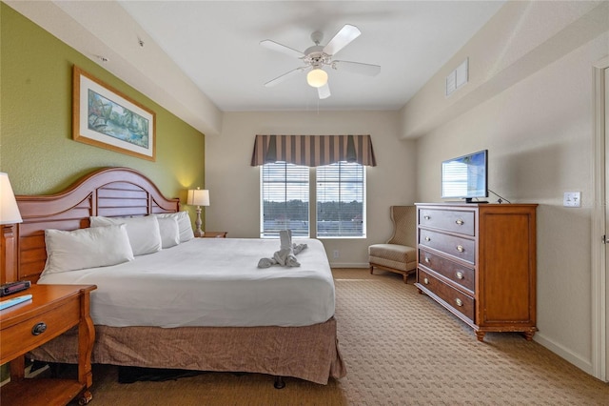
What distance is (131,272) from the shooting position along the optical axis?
5.80 feet

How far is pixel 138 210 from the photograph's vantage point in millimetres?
2891

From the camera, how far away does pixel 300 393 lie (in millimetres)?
1647

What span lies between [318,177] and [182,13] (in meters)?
3.10

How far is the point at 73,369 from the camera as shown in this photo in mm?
1860

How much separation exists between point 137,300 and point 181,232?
1700mm

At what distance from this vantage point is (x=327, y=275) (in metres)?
1.80

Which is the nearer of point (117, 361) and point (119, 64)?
point (117, 361)

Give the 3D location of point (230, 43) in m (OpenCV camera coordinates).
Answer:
(-0.77, -1.66, 2.70)

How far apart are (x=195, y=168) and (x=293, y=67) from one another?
2.35m

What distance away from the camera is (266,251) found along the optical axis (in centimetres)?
265

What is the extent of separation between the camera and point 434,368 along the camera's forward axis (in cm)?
191

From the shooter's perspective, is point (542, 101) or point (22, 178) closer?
point (22, 178)

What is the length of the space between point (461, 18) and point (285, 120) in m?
2.96

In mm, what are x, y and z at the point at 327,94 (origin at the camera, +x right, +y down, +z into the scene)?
(276, -1278, 3055)

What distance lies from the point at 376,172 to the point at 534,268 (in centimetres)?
282

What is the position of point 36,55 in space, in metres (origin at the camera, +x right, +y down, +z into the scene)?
(-1.90, -1.04, 1.83)

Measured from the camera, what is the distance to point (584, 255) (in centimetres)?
188

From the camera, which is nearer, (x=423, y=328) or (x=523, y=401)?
(x=523, y=401)

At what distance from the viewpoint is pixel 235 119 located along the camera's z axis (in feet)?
15.5

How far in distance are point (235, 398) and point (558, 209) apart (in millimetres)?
2770
